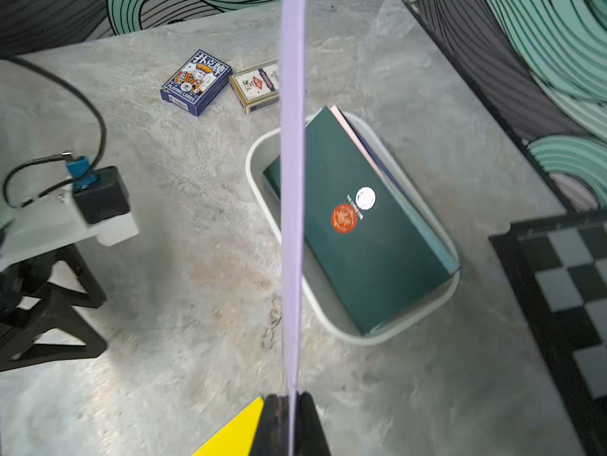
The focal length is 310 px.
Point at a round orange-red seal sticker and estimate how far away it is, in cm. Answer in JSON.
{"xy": [344, 218], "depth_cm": 34.8}
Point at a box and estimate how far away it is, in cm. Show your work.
Position in the image: (193, 86)
Edge pixels: (180, 69), (213, 97)
Apparent size = sqrt((213 - 180)^2 + (97 - 69)^2) = 43 px
Real size ≈ 6.8 cm
Distance = focal length * real size / apparent size = 310 * 6.8 / 43 = 49.0 cm
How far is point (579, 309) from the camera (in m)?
0.348
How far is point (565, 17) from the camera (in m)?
0.398
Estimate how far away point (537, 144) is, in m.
0.460
